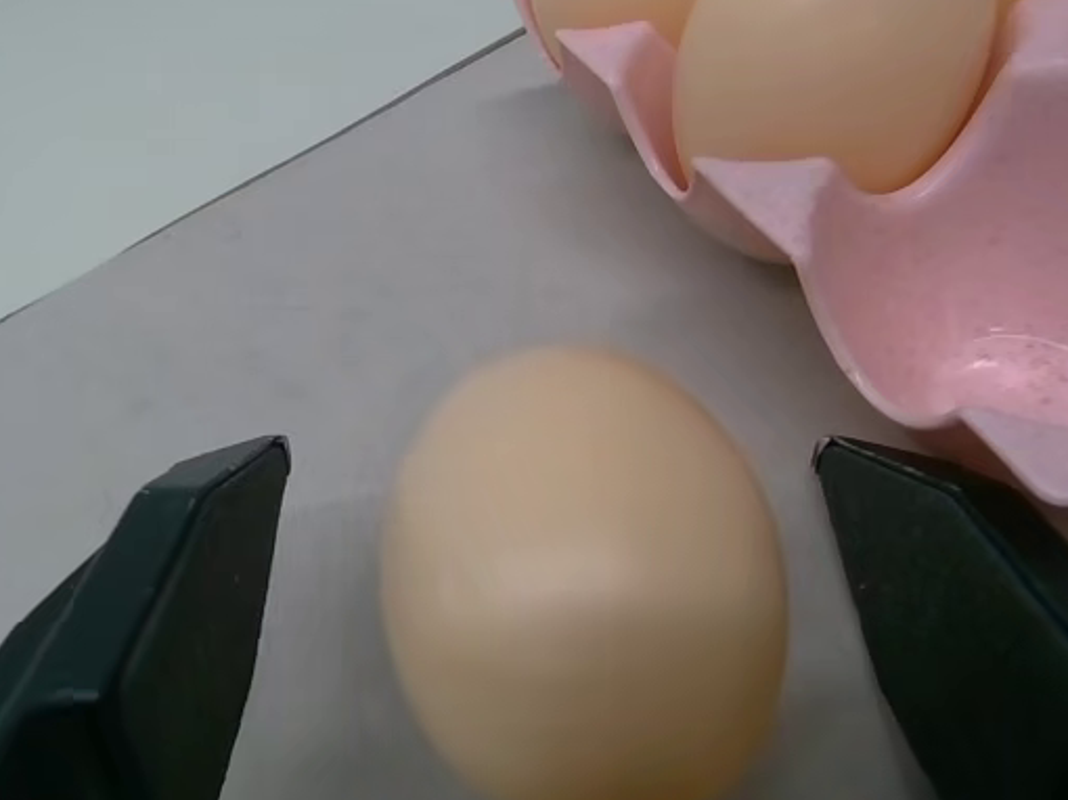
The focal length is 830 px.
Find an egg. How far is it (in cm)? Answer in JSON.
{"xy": [585, 593], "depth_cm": 7.2}
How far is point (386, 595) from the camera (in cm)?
8.5
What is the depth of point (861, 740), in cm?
8.5
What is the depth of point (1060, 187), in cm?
9.3
